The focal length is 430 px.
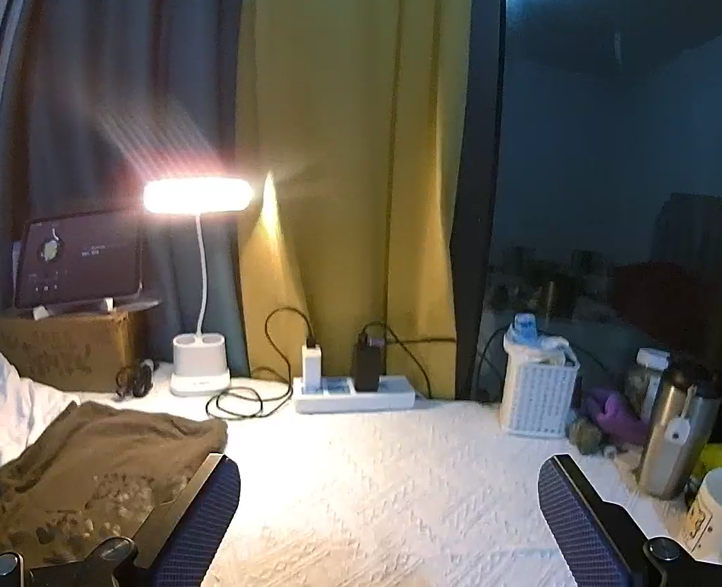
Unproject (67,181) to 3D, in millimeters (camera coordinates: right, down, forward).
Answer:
(-579, -237, 677)

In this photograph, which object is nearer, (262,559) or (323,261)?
(262,559)

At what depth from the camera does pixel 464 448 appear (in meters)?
0.548

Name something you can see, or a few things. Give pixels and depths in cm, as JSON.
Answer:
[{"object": "white perforated basket", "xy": [539, 395], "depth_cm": 53.5}, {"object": "steel flask", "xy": [674, 433], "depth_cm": 35.5}]

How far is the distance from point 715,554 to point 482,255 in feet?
1.711

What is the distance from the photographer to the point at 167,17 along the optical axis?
524 mm

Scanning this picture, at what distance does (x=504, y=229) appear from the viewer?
2.095 feet

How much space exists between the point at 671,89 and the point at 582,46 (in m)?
0.206

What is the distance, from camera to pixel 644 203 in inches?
24.74

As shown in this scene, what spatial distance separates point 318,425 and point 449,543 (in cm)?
27.4

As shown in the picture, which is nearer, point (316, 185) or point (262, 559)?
point (262, 559)

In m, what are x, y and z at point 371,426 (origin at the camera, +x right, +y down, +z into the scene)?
(0.014, 0.193, 0.599)

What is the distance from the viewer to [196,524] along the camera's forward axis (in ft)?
0.260

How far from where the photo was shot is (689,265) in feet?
2.093

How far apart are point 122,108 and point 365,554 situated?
75.6 centimetres

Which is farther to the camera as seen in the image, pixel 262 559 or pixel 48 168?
pixel 48 168

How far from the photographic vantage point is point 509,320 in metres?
0.649

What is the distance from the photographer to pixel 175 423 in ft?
1.737
